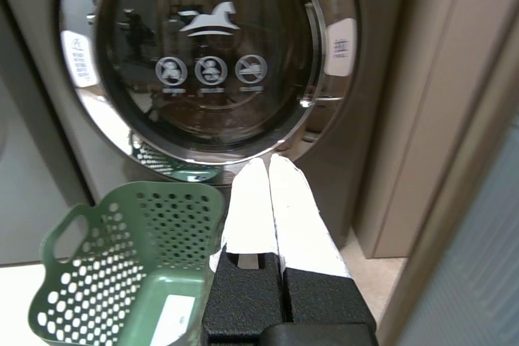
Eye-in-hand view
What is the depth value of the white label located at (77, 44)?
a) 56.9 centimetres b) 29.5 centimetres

a

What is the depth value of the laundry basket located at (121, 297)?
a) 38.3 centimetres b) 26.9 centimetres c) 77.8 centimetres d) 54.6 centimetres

c

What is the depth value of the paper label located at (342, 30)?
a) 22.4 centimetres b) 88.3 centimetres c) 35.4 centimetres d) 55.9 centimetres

d

